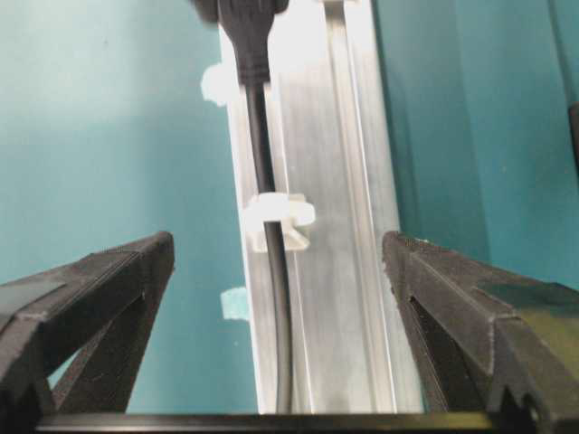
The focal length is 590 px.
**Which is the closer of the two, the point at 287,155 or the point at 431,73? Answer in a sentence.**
Measured from the camera, the closer of the point at 287,155 and the point at 431,73 is the point at 287,155.

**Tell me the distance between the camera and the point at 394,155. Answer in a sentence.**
The estimated depth of the point at 394,155 from the camera is 9.9in.

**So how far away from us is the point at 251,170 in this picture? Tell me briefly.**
From the lens, the point at 251,170 is about 8.7in away.

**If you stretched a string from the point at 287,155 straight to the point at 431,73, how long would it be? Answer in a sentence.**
A string stretched from the point at 287,155 to the point at 431,73 would measure 3.2in.

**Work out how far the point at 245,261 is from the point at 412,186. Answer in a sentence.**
Between the point at 245,261 and the point at 412,186, the distance is 3.2in.

